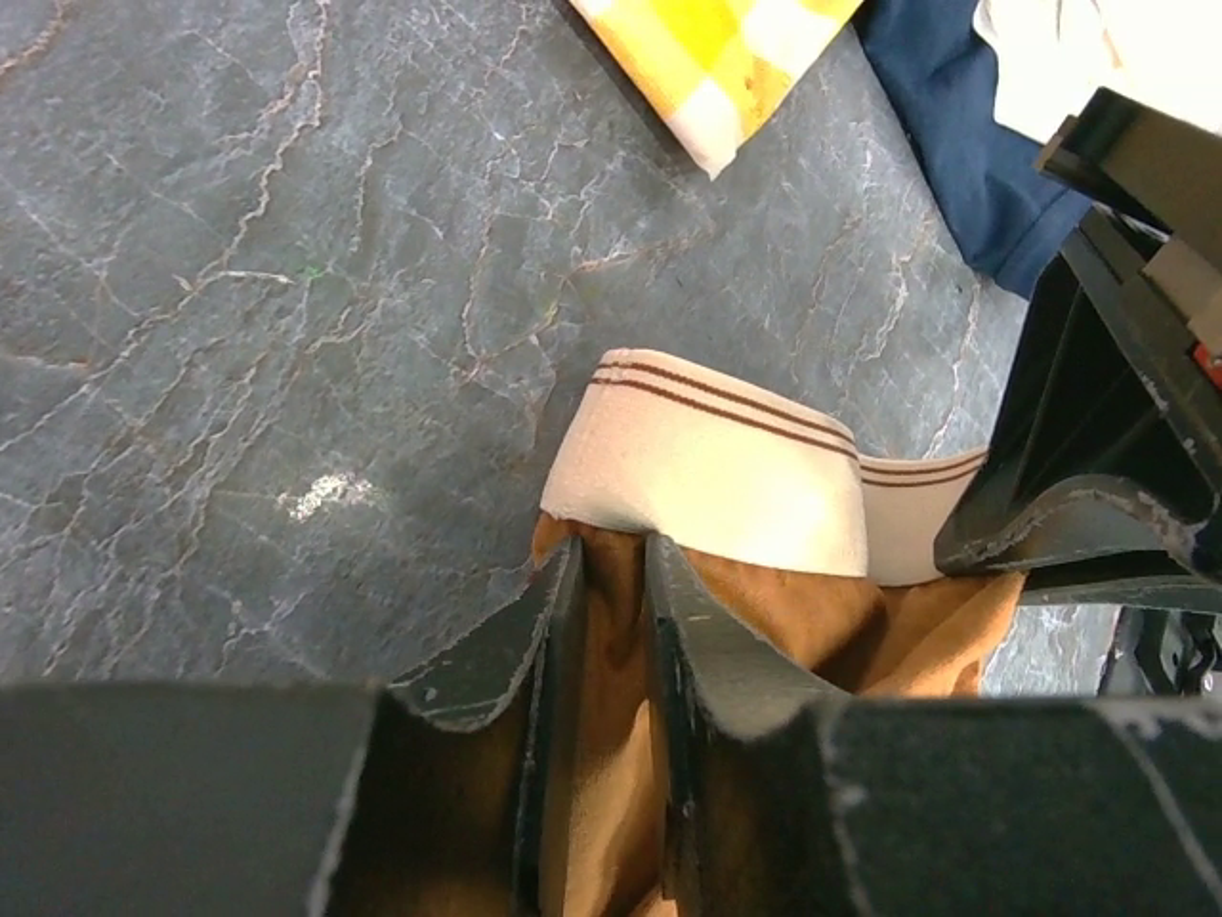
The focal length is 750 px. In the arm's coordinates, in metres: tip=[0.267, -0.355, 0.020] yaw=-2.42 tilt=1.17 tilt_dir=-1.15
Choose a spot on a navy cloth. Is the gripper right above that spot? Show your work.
Navy cloth: at (1007, 214)
Spot straight below the gripper: (613, 555)
Error right in the picture ≈ 0.166 m
Error up in the picture ≈ 0.125 m
Picture right, in the arm's axes = (cos(yaw), sin(yaw)) = (cos(-2.42), sin(-2.42)) = (-0.751, -0.661)
Picture up, in the arm's axes = (-sin(yaw), cos(yaw)) = (0.661, -0.751)
Move = error right × picture right + error up × picture up = 0.166 × (-0.751, -0.661) + 0.125 × (0.661, -0.751) = (-0.042, -0.204) m
Goal = tip + move = (0.267, -0.355) + (-0.042, -0.204) = (0.225, -0.559) m
Length of the move = √((-0.042)² + (-0.204)²) = 0.208 m
Lined up (within 0.02 m)? 0.208 ≥ 0.02, so no
